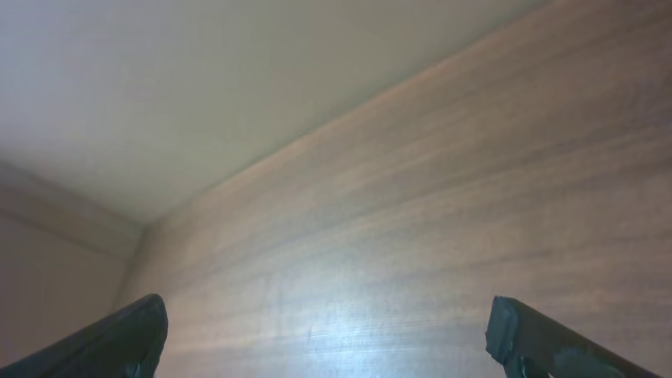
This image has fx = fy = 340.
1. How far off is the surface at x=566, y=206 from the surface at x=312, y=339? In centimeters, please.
31.5 cm
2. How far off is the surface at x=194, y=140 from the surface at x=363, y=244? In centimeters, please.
46.8 cm
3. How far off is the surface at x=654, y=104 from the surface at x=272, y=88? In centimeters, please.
50.9 cm
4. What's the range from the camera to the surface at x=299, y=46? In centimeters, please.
53.7 cm
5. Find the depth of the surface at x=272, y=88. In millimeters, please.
606 mm
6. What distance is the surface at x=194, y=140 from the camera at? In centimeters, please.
72.2 cm
